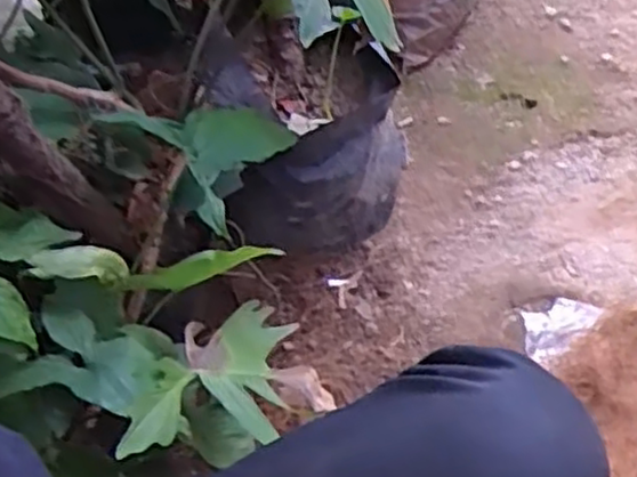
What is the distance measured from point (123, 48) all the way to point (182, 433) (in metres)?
0.763

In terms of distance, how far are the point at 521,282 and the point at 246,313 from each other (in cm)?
40.2

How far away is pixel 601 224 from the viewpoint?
1064 millimetres

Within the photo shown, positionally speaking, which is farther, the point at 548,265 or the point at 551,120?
the point at 551,120

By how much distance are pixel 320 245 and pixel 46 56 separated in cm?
39.0

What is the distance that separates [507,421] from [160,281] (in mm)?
412

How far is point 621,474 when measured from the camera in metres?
0.824

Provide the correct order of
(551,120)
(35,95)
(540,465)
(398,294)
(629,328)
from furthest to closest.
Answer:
(551,120)
(398,294)
(629,328)
(35,95)
(540,465)

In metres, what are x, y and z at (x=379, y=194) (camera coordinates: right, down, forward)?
(0.076, -0.055, 1.022)

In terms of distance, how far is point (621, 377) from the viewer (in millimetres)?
871

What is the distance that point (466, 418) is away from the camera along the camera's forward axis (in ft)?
1.336

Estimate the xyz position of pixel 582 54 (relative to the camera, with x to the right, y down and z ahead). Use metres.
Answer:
(0.400, -0.279, 1.224)

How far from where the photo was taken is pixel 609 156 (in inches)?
44.09

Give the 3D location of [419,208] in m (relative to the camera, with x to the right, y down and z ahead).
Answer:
(0.134, -0.040, 1.087)

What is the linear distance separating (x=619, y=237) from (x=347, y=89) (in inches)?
15.75

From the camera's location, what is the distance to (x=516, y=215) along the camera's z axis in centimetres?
107.2

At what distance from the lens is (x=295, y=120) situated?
3.187 ft

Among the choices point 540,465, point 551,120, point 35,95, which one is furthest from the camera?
point 551,120

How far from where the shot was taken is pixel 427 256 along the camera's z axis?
1.043 metres

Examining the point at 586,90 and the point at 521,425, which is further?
the point at 586,90

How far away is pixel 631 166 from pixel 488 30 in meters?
0.316

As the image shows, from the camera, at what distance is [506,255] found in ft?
3.414

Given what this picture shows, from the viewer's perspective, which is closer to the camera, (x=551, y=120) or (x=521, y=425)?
(x=521, y=425)
